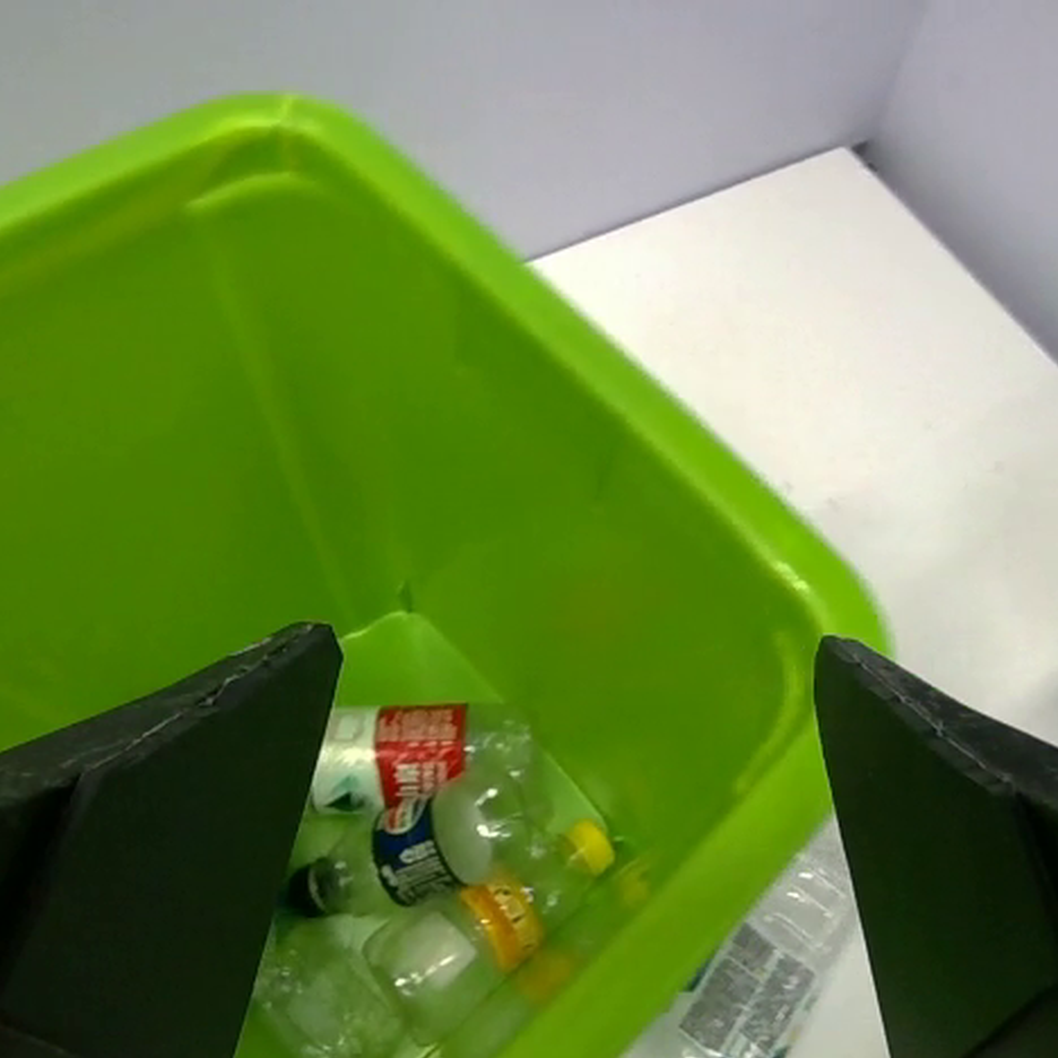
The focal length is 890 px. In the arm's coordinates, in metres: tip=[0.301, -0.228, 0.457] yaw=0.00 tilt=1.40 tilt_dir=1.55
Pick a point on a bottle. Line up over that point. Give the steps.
Bottle: at (753, 984)
Spot straight below the gripper: (528, 927)
Offset right in the image ≈ 0.122 m
Offset up in the image ≈ -0.027 m
Image right, in the arm's axes = (cos(yaw), sin(yaw)) = (cos(0.00), sin(0.00)) = (1.000, 0.000)
Image up, in the arm's axes = (-sin(yaw), cos(yaw)) = (0.000, 1.000)
Move = offset right × image right + offset up × image up = 0.122 × (1.000, 0.000) + (-0.027) × (0.000, 1.000) = (0.122, -0.027) m
Goal = tip + move = (0.301, -0.228) + (0.122, -0.027) = (0.423, -0.255) m
Distance to move = √(0.122² + (-0.027)²) = 0.125 m
Lined up already (within 0.02 m)? 0.125 ≥ 0.02, so no
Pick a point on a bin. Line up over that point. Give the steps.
Bin: at (111, 453)
Spot straight below the gripper: (528, 927)
Offset right in the image ≈ -0.174 m
Offset up in the image ≈ 0.143 m
Image right, in the arm's axes = (cos(yaw), sin(yaw)) = (cos(0.00), sin(0.00)) = (1.000, 0.000)
Image up, in the arm's axes = (-sin(yaw), cos(yaw)) = (0.000, 1.000)
Move = offset right × image right + offset up × image up = -0.174 × (1.000, 0.000) + 0.143 × (0.000, 1.000) = (-0.174, 0.143) m
Goal = tip + move = (0.301, -0.228) + (-0.174, 0.143) = (0.127, -0.085) m
Distance to move = √((-0.174)² + 0.143²) = 0.225 m
Lined up already (within 0.02 m)? 0.225 ≥ 0.02, so no
